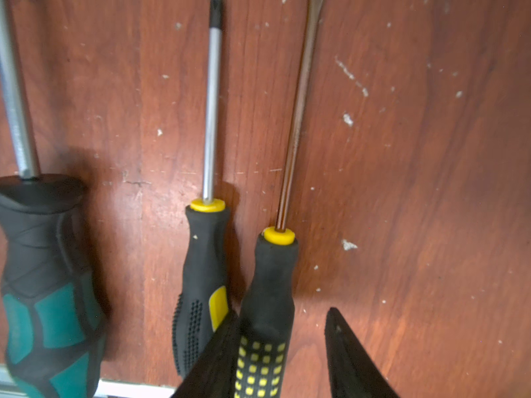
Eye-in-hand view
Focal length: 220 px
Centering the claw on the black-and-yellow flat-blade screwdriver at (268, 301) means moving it 0.9 cm to the left and 0.7 cm up.
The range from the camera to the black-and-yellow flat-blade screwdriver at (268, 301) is 9.6 cm.
